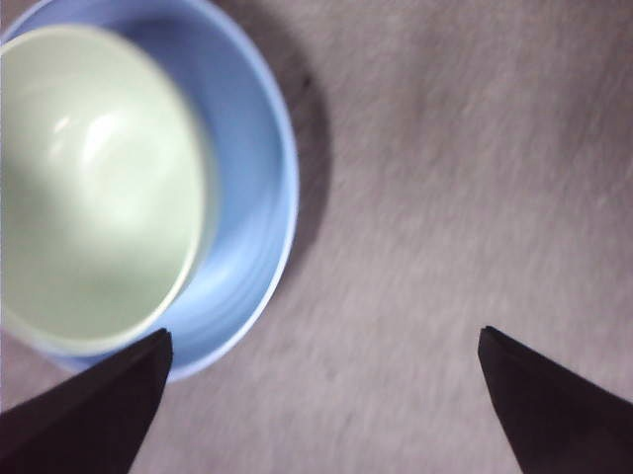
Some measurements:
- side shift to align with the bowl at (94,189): 13.1 cm to the left
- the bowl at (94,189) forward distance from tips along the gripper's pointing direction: 14.2 cm
